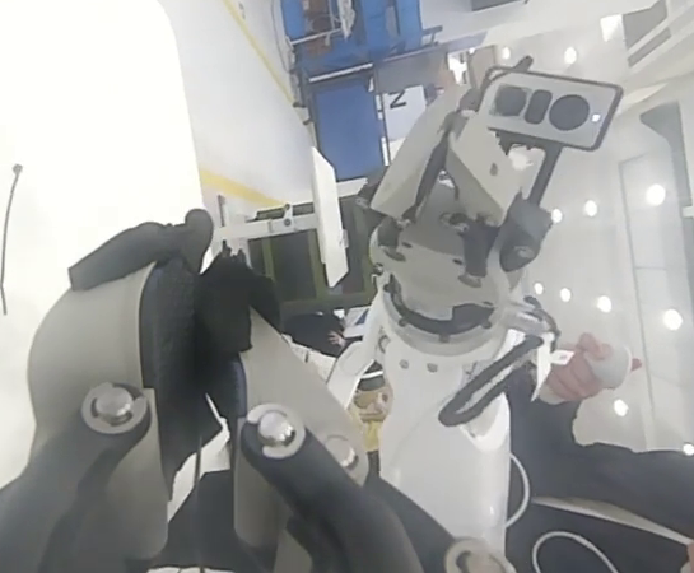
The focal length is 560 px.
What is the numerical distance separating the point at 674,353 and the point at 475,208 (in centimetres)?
690.2

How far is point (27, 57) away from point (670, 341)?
6.96m

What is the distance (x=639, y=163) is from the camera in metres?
6.80

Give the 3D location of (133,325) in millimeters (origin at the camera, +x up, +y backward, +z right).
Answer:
(-8, -105, -43)

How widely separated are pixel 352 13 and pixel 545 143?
18.844 ft

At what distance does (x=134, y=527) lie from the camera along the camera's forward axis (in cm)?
8.9

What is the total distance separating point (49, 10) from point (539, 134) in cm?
39.8

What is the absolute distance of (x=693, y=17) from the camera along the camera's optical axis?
593.6 centimetres

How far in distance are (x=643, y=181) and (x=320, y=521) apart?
24.075ft

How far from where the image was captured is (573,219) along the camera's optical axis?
7.30 m

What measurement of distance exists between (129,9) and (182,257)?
0.62 m

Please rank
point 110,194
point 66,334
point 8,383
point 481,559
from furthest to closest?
point 110,194 > point 8,383 > point 66,334 > point 481,559

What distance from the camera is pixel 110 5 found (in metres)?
0.56

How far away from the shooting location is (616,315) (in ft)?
22.57

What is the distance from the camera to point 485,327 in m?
0.38

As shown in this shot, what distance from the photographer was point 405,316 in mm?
377

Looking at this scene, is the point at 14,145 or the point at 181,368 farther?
the point at 14,145

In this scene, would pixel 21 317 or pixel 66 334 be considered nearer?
pixel 66 334

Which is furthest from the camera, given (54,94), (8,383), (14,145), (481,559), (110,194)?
(110,194)

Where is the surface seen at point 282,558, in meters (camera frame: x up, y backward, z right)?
(-0.042, -0.087, -0.011)

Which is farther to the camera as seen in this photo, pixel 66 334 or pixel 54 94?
pixel 54 94

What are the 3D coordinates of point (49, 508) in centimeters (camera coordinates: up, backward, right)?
(-3.0, -7.0, -4.1)

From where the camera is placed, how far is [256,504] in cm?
9.0
